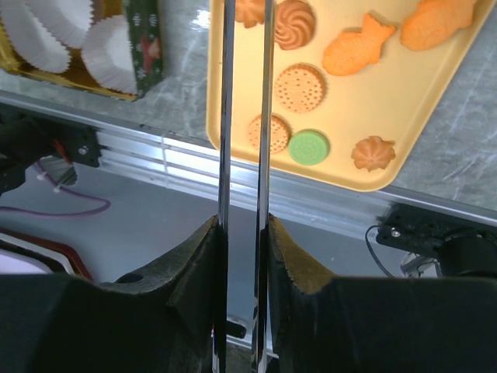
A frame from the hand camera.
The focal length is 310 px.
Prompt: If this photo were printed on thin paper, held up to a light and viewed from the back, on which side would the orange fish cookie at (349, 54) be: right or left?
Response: left

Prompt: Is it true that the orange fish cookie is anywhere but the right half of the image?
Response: no

